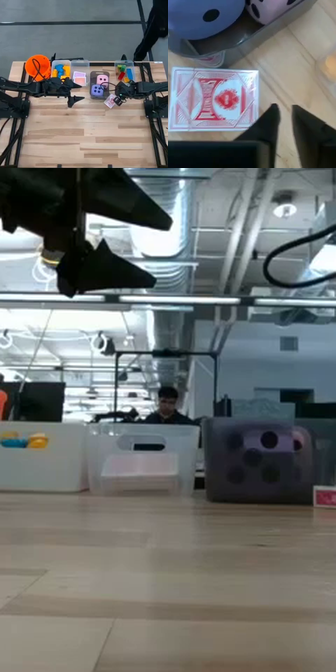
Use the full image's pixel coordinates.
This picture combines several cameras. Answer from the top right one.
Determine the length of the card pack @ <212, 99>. I'd say 9.1 centimeters.
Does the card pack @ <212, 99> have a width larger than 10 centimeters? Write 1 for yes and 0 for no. 0
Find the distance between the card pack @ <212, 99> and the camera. 16.0 centimeters from the camera.
